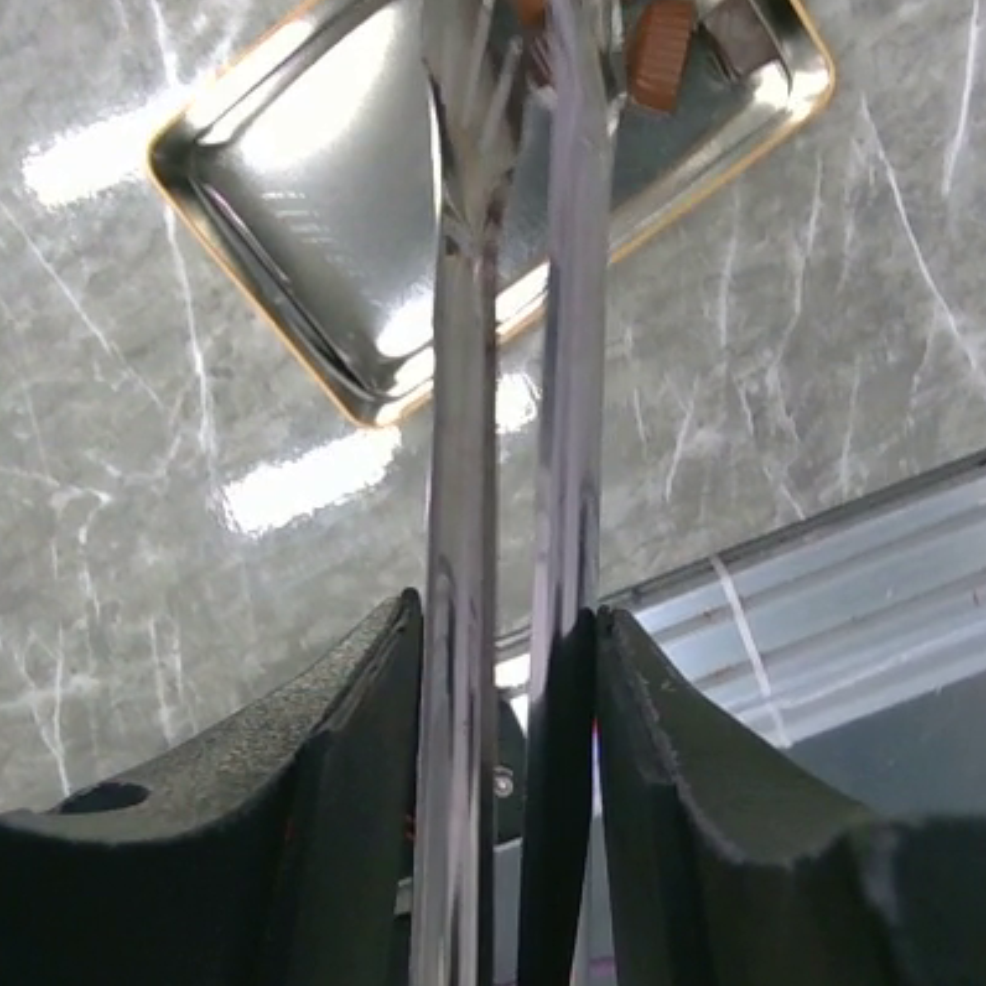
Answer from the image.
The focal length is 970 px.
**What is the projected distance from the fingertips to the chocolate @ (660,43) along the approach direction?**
233 mm

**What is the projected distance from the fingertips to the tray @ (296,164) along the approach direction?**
226 mm

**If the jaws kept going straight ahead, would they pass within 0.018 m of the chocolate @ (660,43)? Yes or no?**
no

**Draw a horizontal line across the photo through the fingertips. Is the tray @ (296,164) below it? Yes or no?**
no

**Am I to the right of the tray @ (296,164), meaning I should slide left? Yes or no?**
yes

